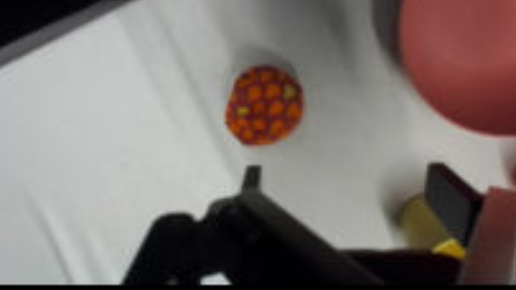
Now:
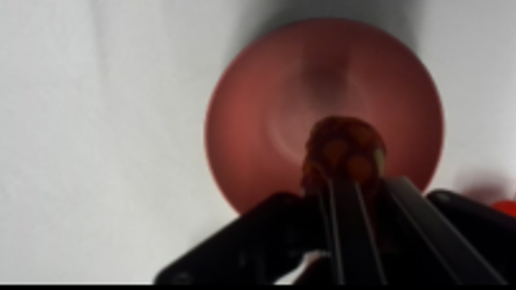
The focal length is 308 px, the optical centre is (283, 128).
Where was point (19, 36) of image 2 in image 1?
[169, 45]
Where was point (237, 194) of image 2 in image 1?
[442, 108]
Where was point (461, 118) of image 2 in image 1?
out of view
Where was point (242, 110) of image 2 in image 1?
[410, 27]
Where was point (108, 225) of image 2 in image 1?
[293, 199]
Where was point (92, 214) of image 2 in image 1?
[276, 194]
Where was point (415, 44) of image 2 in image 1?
out of view
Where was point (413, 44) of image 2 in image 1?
out of view
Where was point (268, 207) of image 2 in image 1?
on the gripper
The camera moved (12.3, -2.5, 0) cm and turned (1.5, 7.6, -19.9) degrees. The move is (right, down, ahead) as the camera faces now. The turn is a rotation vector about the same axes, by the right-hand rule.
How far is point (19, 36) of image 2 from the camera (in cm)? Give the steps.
Match in image 1: (169, 45)
Lens distortion: small
With the camera's turn undone = (169, 45) rotated by (-1.5, -7.6, 19.9) degrees = (158, 7)
Shift in x = 158 − 19 = 139 px
Pixels from centre = 158 − 283 = -125 px
Depth = (focal length × move right − pixels from centre × move ahead) / shift = (308 × 12.3 − (-125) × 0) / 139 = (3788.4 − 0) / 139 = 3788.4 / 139 = 27.3 cm
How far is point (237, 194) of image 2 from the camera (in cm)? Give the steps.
Match in image 1: (442, 108)
Lens distortion: small
With the camera's turn undone = (442, 108) rotated by (-1.5, -7.6, 19.9) degrees = (390, 162)
Shift in x = 390 − 237 = 153 px
Pixels from centre = 390 − 283 = 107 px
Depth = (focal length × move right − pixels from centre × move ahead) / shift = (308 × 12.3 − 107 × 0) / 153 = (3788.4 − 0) / 153 = 3788.4 / 153 = 24.8 cm
